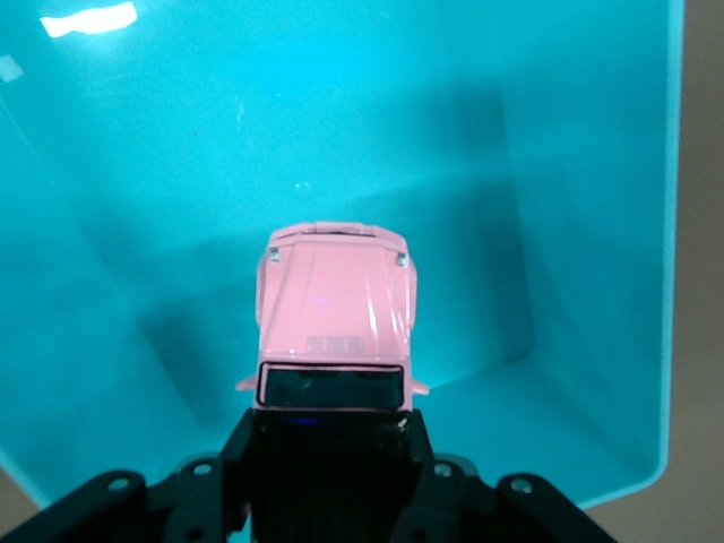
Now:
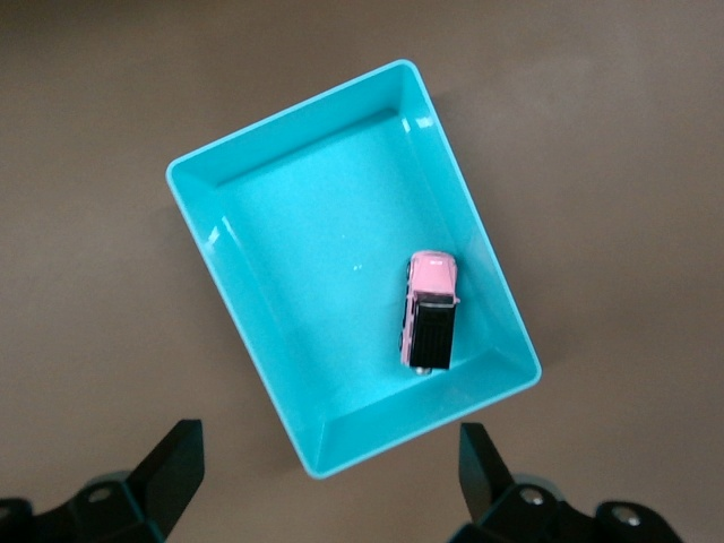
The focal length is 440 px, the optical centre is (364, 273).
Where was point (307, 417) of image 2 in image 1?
hidden
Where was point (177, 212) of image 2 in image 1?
out of view
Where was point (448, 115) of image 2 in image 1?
out of view
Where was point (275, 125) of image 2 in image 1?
out of view
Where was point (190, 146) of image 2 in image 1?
out of view
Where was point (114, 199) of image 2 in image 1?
out of view
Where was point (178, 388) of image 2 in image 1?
out of view
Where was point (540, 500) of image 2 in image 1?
on the gripper
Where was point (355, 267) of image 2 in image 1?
[308, 185]
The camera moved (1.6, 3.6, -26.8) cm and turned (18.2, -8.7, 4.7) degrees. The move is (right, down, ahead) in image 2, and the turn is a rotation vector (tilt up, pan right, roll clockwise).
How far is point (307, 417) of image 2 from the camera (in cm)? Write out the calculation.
In image 1: hidden, so can't triangulate
Depth ≈ 49.0 cm
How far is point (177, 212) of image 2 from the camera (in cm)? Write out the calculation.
In image 1: out of view, so can't triangulate
Depth ≈ 49.1 cm
